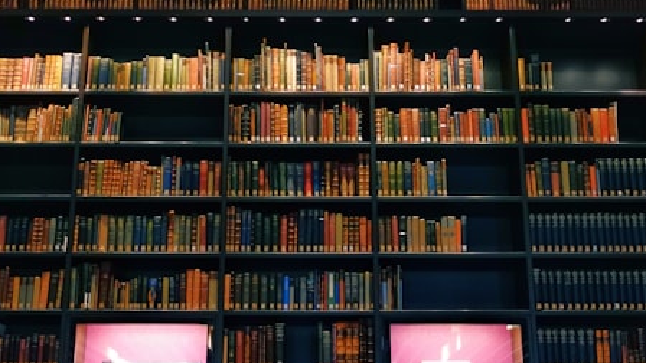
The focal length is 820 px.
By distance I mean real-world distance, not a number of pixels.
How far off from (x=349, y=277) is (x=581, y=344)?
4.90 feet

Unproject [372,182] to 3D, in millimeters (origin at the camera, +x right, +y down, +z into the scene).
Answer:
(318, 10, 5285)

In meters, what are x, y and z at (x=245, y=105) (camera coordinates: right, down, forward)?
(-0.52, -0.50, 5.53)

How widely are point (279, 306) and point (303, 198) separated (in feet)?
2.35

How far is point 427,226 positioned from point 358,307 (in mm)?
711

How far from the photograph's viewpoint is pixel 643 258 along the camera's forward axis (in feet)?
17.1

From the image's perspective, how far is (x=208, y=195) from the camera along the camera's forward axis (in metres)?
5.28

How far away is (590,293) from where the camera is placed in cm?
513

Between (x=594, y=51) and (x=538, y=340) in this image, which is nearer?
(x=538, y=340)

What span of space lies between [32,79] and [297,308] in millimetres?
2404

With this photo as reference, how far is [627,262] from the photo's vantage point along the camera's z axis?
17.4ft

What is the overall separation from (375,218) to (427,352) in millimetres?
904

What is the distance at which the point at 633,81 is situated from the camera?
605 cm

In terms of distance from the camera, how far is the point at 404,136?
5455 mm

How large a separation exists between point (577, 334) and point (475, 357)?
2.13 feet

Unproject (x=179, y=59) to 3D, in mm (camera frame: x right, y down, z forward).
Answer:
(-984, -827, 5630)

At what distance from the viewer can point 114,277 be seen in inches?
207

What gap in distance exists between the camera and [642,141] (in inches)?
220

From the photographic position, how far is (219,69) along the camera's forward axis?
5.64m
